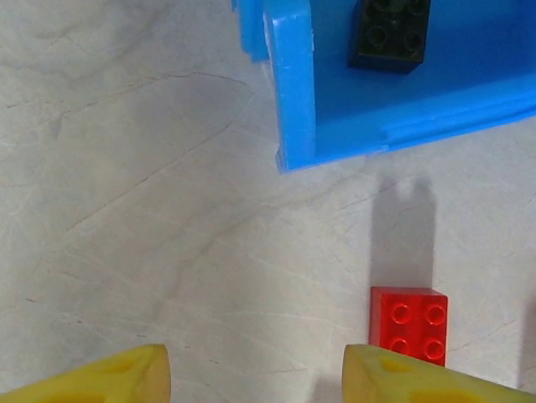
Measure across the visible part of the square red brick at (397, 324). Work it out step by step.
True size: about 3.5 cm
Edges: (370, 323), (448, 327)
Size in pixels = sqrt((448 - 370)^2 + (327 - 323)^2) = 78 px
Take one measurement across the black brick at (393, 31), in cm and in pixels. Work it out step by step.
True size: about 3.3 cm
Edges: (356, 26), (426, 36)
Size in pixels = sqrt((426 - 356)^2 + (36 - 26)^2) = 71 px
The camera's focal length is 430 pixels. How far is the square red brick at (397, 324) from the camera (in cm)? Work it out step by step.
Depth = focal length * true size / size in pixels = 430 * 3.5 / 78 = 19.3 cm
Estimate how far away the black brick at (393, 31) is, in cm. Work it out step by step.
Depth = focal length * true size / size in pixels = 430 * 3.3 / 71 = 20.0 cm
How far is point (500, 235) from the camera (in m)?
0.22
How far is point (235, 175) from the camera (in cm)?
21.9
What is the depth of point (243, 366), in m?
0.22
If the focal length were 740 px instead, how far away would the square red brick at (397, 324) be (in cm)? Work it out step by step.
Depth = focal length * true size / size in pixels = 740 * 3.5 / 78 = 33.2 cm
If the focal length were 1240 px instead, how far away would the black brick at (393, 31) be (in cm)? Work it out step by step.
Depth = focal length * true size / size in pixels = 1240 * 3.3 / 71 = 57.6 cm
